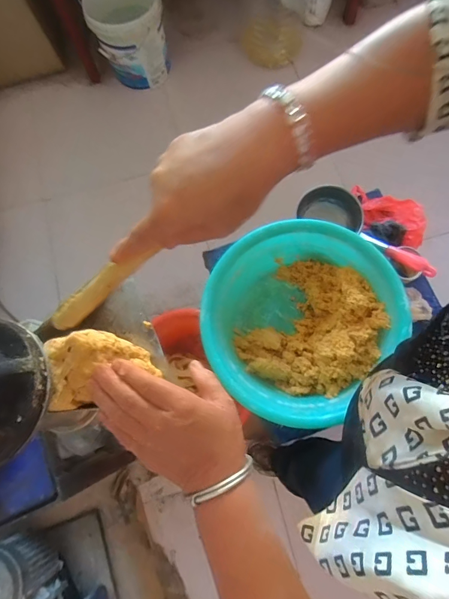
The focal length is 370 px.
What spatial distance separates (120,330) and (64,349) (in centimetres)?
5.9

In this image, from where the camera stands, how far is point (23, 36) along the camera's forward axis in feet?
6.046

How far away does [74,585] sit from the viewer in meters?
1.277

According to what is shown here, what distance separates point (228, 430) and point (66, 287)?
143.2 centimetres

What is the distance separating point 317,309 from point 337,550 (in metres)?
0.695

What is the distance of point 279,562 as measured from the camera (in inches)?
12.62

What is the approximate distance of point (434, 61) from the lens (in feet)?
0.768

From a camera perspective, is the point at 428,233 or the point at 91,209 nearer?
the point at 428,233

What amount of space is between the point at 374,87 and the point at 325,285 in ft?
2.261

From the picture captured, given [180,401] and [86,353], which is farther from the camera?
[86,353]

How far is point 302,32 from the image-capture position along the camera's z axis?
1.915 meters

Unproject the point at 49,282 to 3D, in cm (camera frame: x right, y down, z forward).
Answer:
(-74.0, -7.9, 161.9)

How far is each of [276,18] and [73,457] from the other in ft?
6.954

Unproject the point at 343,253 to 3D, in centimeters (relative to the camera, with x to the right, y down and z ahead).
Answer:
(28.1, -11.0, 86.1)

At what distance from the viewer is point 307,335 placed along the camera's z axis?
0.934 meters

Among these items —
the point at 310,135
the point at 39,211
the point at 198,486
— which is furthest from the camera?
the point at 39,211

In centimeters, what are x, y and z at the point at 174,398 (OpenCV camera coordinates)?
(-4.4, 8.8, 34.4)

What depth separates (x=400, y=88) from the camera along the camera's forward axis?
0.819 ft

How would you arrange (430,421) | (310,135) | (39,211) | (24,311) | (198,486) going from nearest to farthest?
1. (430,421)
2. (310,135)
3. (198,486)
4. (24,311)
5. (39,211)

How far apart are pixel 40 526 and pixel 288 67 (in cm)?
227.7

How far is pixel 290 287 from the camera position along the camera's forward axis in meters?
0.987

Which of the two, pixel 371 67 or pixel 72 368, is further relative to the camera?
pixel 72 368

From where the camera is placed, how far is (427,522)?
0.198 metres
